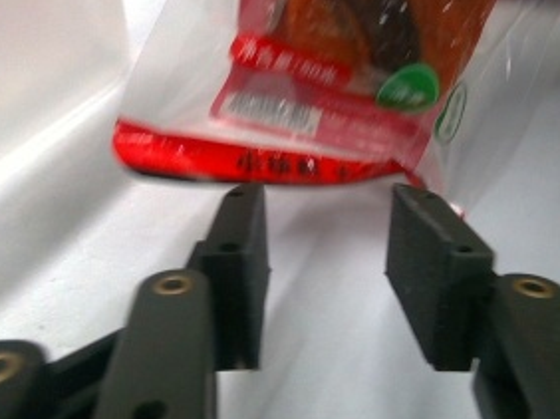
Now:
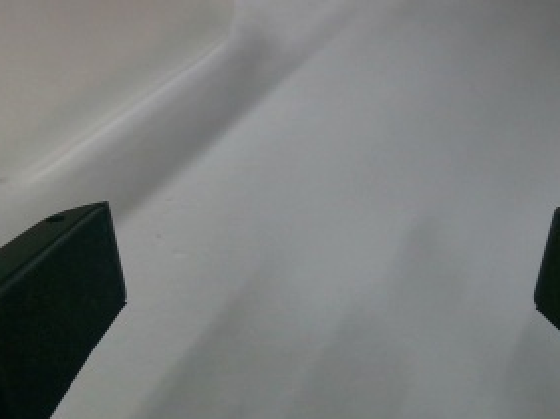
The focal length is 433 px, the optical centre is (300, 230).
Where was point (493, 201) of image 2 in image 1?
hidden
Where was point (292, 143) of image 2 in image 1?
[199, 204]
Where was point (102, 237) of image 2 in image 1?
on the gripper
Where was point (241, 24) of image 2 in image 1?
[141, 64]
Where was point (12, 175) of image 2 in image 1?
out of view
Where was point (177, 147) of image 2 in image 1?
[66, 214]
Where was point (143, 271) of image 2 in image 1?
hidden
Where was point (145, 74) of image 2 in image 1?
[25, 130]
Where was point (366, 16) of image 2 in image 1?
hidden
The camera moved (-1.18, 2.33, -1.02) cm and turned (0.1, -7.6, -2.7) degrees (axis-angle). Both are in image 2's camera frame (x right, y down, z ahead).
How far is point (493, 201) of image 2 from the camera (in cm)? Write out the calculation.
Match in image 1: hidden, so can't triangulate
Estimated depth ≈ 15.2 cm
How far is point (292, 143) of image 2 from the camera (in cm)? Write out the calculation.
Match in image 1: (199, 204)
Lens distortion: small
Without the rotation = (199, 204) rotated by (-0.1, 7.6, 2.7) degrees = (259, 202)
Parallax in y = 202 − 143 = 59 px
Pixels from centre = 202 − 230 = -28 px
Depth = (focal length × move down − pixels from centre × move ahead) / parallax = (433 × 2.33 − (-28) × (-1.02)) / 59 = (1008.89 − 28.56) / 59 = 980.33 / 59 = 16.6 cm
